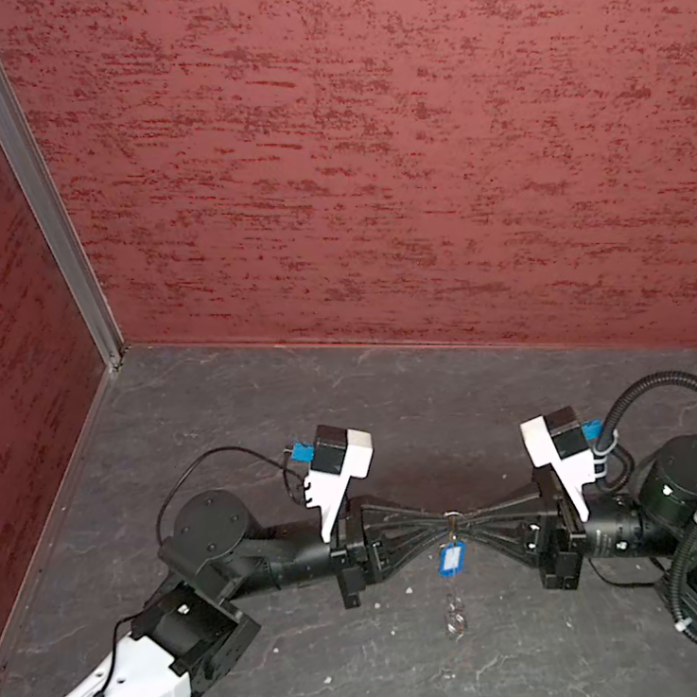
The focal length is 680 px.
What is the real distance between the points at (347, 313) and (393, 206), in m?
0.239
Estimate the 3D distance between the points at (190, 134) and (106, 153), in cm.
13.2
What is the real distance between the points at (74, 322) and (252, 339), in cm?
29.8
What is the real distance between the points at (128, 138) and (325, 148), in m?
0.278
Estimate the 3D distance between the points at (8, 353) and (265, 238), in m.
0.405
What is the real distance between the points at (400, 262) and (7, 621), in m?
0.786
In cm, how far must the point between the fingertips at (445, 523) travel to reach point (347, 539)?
9.7
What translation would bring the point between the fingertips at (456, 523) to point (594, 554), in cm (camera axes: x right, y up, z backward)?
11.9, -2.5, 1.5
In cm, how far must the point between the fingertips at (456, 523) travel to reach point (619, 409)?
17.9
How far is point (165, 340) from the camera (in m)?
1.273
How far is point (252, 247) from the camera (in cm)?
110.1
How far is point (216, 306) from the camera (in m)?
1.206
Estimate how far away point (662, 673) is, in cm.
88.0
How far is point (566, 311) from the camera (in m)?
1.206
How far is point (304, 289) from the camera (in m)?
1.172
